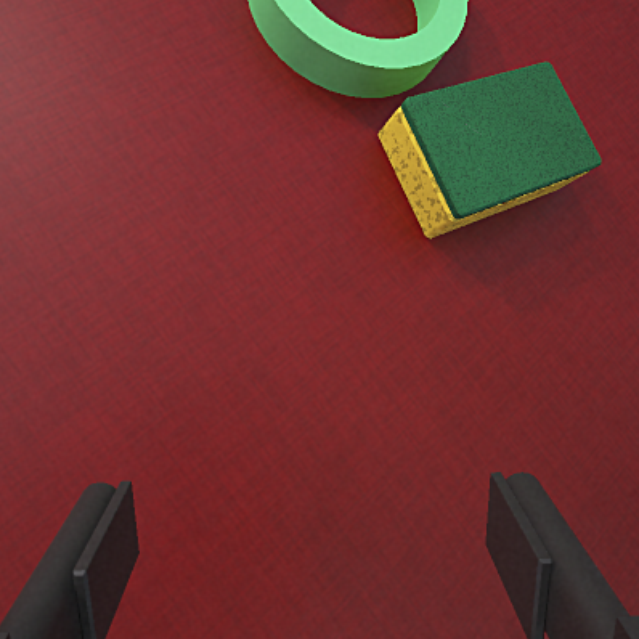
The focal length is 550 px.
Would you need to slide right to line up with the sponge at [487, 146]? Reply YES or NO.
YES

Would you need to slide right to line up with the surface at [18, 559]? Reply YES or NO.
NO

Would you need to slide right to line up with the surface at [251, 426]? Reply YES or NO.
NO

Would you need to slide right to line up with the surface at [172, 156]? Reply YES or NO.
NO

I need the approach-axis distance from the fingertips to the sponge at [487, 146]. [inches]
Approximately 5.7 inches

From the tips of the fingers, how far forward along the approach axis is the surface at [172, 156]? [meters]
Approximately 0.137 meters

